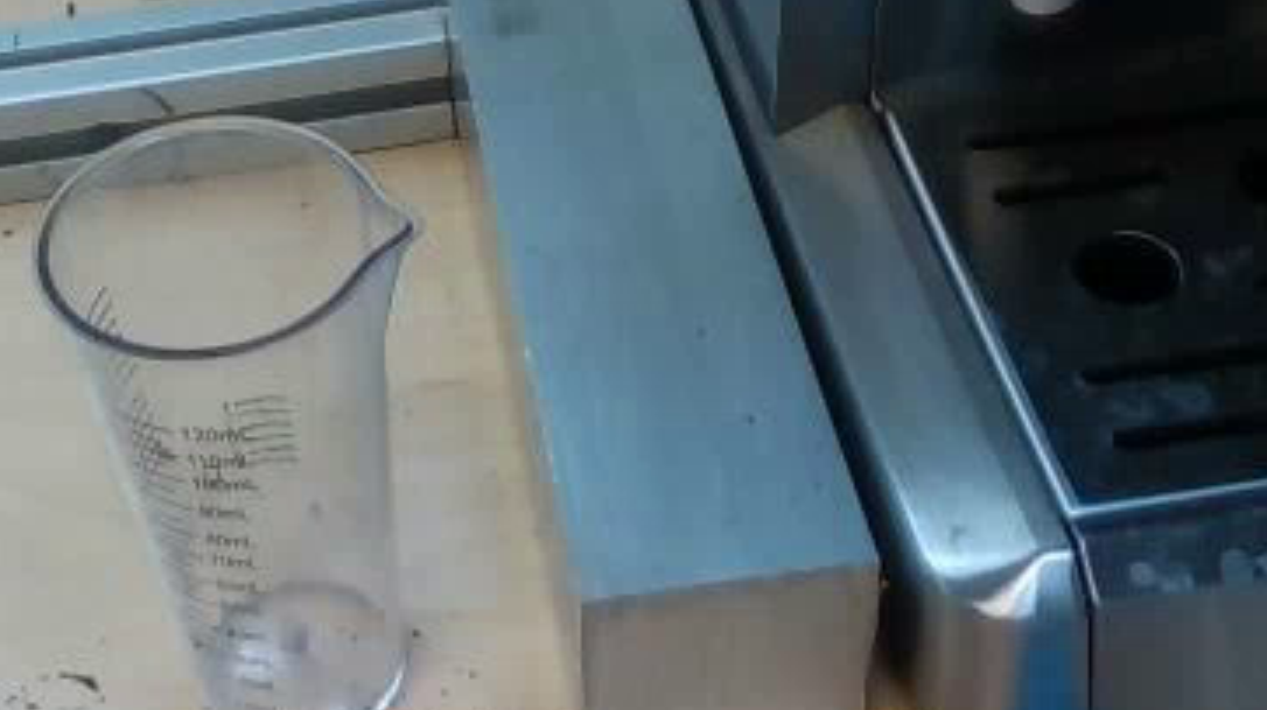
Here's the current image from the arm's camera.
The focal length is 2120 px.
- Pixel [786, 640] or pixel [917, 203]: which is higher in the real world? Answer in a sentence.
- It's pixel [917, 203].
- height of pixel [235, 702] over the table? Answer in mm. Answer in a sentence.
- It's 17mm up.
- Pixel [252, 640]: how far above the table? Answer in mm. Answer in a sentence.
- It's 38mm up.
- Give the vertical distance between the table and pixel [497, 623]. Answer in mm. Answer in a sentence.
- Its height is 0mm.
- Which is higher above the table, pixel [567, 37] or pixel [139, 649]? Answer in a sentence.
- Pixel [567, 37] is higher.
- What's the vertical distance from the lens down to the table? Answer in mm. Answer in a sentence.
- The camera is at 324mm.
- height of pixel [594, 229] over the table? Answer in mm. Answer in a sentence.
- It's 53mm up.
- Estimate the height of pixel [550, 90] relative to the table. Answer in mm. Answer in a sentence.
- It's 51mm up.
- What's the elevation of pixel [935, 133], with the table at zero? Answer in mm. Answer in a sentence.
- Its height is 58mm.
